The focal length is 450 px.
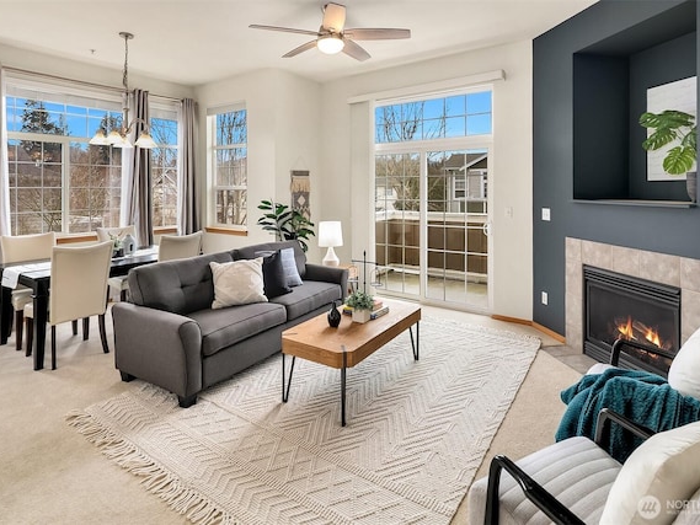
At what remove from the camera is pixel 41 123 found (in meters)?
5.09

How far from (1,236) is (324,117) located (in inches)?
152

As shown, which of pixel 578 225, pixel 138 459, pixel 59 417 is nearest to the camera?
pixel 138 459

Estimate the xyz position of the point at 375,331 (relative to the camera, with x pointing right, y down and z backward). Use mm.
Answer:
(177, 468, -3039)

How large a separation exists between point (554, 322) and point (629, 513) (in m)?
3.55

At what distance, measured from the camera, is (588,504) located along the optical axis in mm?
1341

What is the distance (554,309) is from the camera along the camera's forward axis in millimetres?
4333

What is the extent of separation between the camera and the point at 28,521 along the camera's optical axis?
6.23 ft

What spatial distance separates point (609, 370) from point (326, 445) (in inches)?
57.9

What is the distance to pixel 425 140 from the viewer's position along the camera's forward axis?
535 cm

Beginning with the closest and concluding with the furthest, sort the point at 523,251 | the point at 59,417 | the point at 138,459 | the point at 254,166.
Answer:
the point at 138,459
the point at 59,417
the point at 523,251
the point at 254,166

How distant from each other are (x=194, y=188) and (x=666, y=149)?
5571 mm

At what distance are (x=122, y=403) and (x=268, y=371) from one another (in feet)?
3.29

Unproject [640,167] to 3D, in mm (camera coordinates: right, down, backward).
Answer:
(2565, -836, -3914)

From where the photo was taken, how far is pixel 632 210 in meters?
3.28

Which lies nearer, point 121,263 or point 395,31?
point 395,31

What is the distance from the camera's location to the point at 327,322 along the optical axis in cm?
318

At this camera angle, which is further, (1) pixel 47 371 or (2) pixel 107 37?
(2) pixel 107 37

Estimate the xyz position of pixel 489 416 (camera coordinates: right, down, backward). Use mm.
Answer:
(854, 944, -2735)

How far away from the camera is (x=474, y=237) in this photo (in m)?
5.13

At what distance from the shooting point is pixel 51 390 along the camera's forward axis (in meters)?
3.17

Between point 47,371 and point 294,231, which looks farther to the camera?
point 294,231

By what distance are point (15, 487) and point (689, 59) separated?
16.6ft
